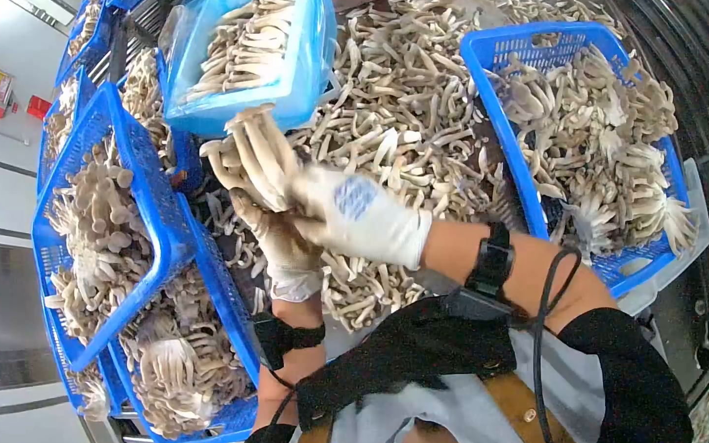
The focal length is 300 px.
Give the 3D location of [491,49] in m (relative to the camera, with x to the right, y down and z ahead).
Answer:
(0.301, -0.364, 0.521)

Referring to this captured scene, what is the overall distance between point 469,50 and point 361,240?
0.467 metres

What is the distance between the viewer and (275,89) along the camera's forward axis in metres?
0.467

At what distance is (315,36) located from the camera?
548 mm

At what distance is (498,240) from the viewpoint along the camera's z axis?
0.269 meters

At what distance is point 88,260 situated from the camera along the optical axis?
1.234 feet

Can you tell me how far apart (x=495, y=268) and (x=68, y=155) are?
0.876m

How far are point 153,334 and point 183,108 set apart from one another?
53.3 cm

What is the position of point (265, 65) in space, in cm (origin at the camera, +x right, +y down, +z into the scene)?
(-16.1, -28.9, 48.7)

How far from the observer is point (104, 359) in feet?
1.978

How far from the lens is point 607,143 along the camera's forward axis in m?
0.481

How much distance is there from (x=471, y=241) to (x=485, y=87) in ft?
1.150

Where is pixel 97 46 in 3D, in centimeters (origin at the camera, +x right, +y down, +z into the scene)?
(-153.4, -105.6, 107.8)

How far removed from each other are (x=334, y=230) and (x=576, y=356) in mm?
253

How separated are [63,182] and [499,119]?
39.60 inches

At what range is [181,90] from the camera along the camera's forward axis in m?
0.542

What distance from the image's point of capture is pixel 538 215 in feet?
1.474

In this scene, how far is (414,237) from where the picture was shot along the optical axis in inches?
10.78
